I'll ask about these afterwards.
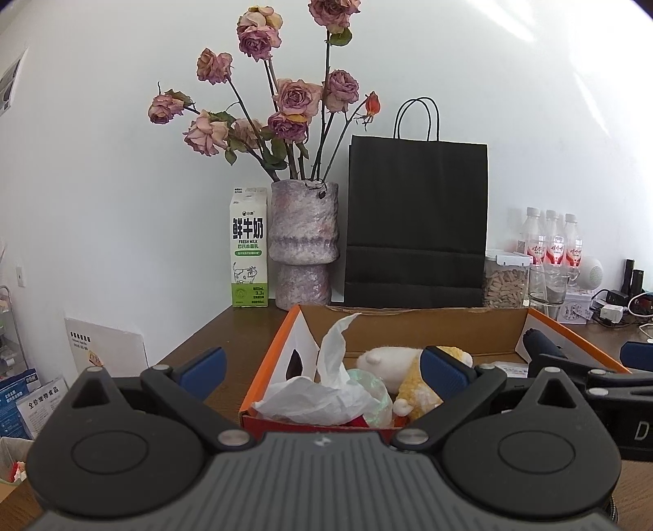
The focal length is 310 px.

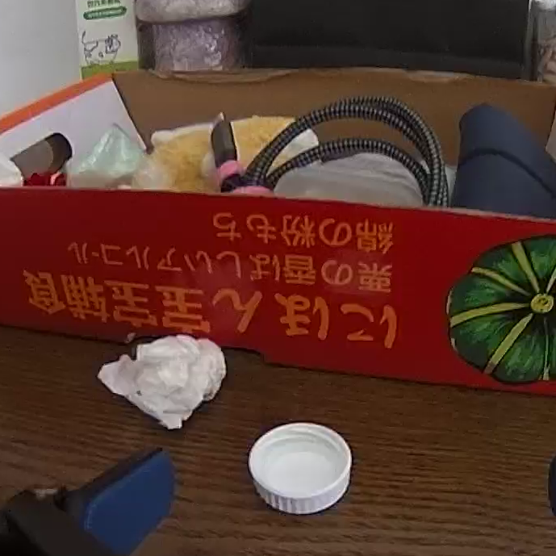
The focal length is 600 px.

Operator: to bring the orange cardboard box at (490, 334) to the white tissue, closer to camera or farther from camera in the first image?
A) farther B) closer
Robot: B
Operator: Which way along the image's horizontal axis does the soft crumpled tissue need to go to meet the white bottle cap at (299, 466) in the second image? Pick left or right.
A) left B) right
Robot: B
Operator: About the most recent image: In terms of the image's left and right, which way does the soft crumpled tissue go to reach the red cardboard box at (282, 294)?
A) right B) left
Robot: A
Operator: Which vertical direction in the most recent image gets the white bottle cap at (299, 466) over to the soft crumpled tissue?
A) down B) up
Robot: B
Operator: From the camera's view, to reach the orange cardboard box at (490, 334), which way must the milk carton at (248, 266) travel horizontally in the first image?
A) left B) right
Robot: B
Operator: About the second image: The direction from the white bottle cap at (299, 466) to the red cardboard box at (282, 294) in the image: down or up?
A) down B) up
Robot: B
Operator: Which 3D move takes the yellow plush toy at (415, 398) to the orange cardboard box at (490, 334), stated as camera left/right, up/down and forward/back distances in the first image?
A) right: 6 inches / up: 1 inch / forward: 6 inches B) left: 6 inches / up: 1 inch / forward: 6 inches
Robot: A
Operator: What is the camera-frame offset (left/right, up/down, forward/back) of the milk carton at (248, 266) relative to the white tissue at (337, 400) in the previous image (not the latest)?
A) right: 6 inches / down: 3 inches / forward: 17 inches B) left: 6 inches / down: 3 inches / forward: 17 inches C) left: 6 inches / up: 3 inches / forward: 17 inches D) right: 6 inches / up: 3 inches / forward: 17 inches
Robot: C
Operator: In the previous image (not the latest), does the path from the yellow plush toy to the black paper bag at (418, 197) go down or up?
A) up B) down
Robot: A
